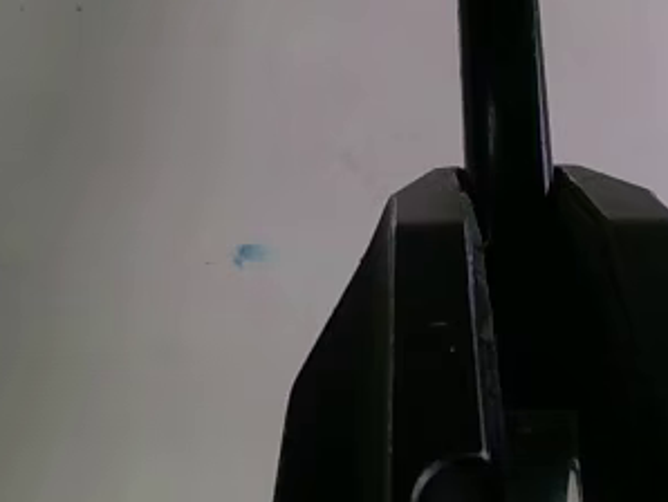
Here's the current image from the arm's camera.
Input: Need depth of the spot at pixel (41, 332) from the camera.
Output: The range from the camera to the spot at pixel (41, 332) is 5.1 in.
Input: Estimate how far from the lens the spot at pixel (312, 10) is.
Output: The depth of the spot at pixel (312, 10) is 6.0 in.
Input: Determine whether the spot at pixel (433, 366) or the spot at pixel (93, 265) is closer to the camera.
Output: Between the spot at pixel (433, 366) and the spot at pixel (93, 265), the one that comes first in depth is the spot at pixel (433, 366).
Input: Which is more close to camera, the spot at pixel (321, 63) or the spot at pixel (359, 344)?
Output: The nearer to the camera, of the spot at pixel (321, 63) and the spot at pixel (359, 344), is the spot at pixel (359, 344).
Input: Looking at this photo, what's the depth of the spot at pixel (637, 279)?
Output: The distance between the lens and the spot at pixel (637, 279) is 2.7 in.
